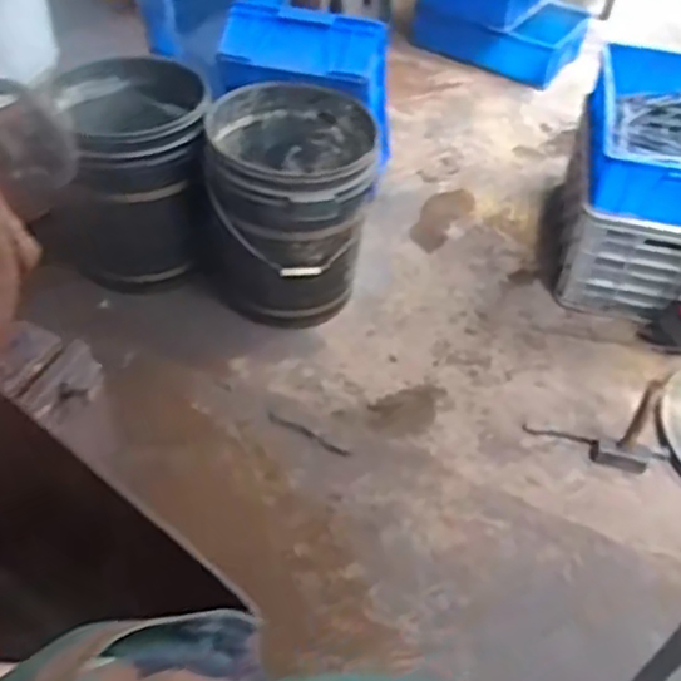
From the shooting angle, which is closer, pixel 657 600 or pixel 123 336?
pixel 657 600

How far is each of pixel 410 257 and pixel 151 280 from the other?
2.215 feet

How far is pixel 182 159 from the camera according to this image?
1637 millimetres

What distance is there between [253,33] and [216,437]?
35.18 inches

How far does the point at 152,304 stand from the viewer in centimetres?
190.0

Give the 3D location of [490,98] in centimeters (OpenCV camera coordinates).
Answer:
(52.1, -83.8, 275.5)

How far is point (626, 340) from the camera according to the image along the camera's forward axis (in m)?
1.933

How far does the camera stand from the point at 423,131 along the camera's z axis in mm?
2530

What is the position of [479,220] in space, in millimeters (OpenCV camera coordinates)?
(383, -332, 2203)

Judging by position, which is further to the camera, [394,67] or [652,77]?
[394,67]

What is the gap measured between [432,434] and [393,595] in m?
0.361

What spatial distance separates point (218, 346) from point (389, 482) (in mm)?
604

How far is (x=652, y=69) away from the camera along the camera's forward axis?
6.781 ft

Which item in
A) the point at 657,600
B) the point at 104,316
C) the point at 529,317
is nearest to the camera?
the point at 657,600

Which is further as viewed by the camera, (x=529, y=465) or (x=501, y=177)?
(x=501, y=177)

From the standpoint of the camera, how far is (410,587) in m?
1.417

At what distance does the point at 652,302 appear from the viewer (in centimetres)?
192.6

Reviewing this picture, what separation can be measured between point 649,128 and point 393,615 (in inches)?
54.01

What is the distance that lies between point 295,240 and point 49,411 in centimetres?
98.9

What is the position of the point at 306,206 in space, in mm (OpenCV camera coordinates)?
(-65, -258, 1534)

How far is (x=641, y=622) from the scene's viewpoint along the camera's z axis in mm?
1416

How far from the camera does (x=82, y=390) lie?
734mm

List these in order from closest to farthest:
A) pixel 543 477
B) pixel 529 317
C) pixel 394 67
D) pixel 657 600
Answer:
pixel 657 600 → pixel 543 477 → pixel 529 317 → pixel 394 67
